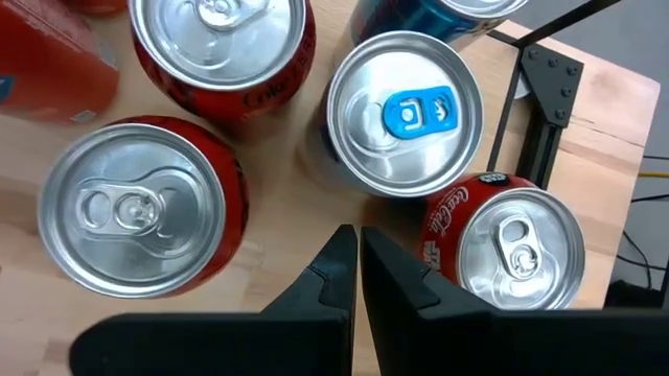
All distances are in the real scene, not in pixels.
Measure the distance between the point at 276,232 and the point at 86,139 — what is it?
0.603 ft

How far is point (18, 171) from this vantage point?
20.7 cm

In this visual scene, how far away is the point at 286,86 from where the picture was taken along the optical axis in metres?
0.122

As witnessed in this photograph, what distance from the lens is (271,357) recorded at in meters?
0.035

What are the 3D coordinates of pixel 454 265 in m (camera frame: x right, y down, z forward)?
(0.044, 0.029, 0.124)

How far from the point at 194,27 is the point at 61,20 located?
0.098 meters

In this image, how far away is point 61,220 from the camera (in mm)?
102

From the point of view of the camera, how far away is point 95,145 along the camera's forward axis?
103 mm

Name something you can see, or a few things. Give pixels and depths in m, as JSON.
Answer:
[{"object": "red can", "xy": [132, 213], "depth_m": 0.105}, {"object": "Coca-Cola can", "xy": [518, 245], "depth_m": 0.125}]

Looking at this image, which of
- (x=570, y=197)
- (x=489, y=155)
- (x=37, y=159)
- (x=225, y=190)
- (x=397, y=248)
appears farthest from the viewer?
(x=570, y=197)

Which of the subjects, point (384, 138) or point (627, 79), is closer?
point (384, 138)

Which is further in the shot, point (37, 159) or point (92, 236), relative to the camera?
point (37, 159)

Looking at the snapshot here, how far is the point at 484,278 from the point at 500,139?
0.186m

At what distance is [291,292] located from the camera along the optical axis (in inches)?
2.54

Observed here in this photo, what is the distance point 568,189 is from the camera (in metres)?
0.320

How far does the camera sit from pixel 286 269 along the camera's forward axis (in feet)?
0.914

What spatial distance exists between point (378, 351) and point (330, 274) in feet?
0.091

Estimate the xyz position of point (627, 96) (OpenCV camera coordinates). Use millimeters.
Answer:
(289, -87, 330)
